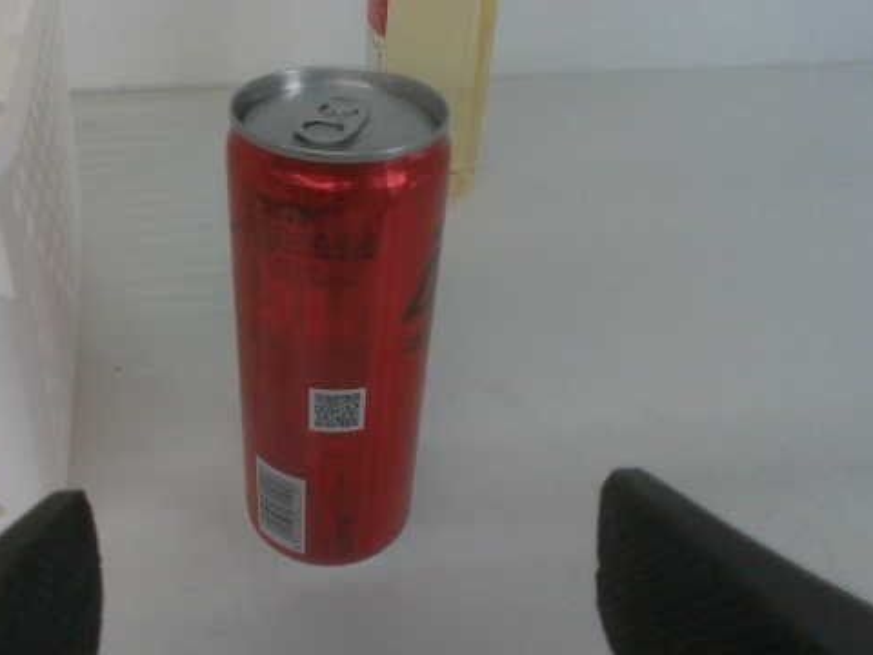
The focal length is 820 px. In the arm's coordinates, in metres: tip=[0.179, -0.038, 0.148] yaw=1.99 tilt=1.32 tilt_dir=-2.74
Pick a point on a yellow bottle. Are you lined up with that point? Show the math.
Yellow bottle: at (439, 64)
Where the gripper would land if lowered vertically: below the picture
Offset right in the picture ≈ 0.057 m
Offset up in the picture ≈ 0.341 m
Picture right, in the arm's axes = (cos(yaw), sin(yaw)) = (cos(1.99), sin(1.99)) = (-0.407, 0.913)
Picture up, in the arm's axes = (-sin(yaw), cos(yaw)) = (-0.913, -0.407)
Move = offset right × picture right + offset up × picture up = 0.057 × (-0.407, 0.913) + 0.341 × (-0.913, -0.407) = (-0.335, -0.087) m
New position = tip + move = (0.179, -0.038) + (-0.335, -0.087) = (-0.156, -0.125) m
Length of the move = √((-0.335)² + (-0.087)²) = 0.346 m
Lined up (within 0.02 m)? 0.346 ≥ 0.02, so no
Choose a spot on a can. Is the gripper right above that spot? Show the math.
Can: at (341, 328)
Where the gripper would land if lowered vertically: below the picture
Offset right in the picture ≈ 0.000 m
Offset up in the picture ≈ 0.084 m
Picture right, in the arm's axes = (cos(yaw), sin(yaw)) = (cos(1.99), sin(1.99)) = (-0.407, 0.913)
Picture up, in the arm's axes = (-sin(yaw), cos(yaw)) = (-0.913, -0.407)
Move = offset right × picture right + offset up × picture up = 0.000 × (-0.407, 0.913) + 0.084 × (-0.913, -0.407) = (-0.077, -0.034) m
New position = tip + move = (0.179, -0.038) + (-0.077, -0.034) = (0.102, -0.072) m
Length of the move = √((-0.077)² + (-0.034)²) = 0.084 m
Lined up (within 0.02 m)? 0.084 ≥ 0.02, so no
